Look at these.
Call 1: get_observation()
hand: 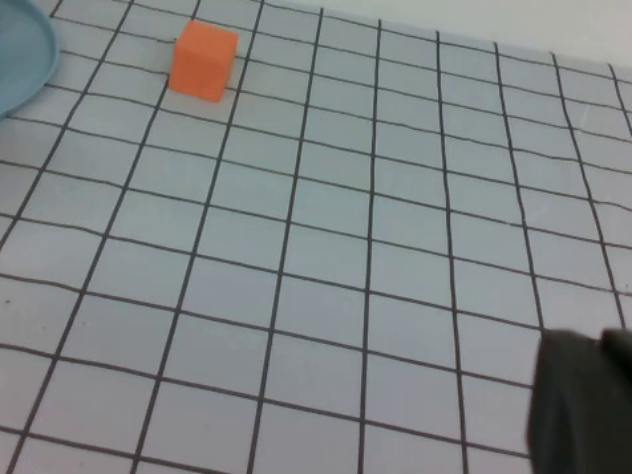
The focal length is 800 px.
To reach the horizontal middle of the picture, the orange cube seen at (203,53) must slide right.
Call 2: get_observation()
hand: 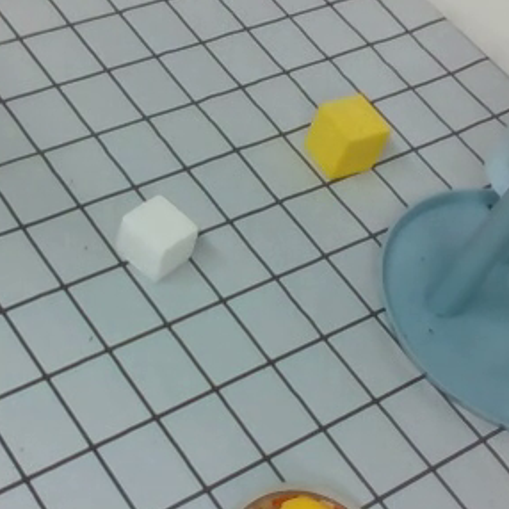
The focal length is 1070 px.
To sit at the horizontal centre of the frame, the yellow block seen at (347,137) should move left.
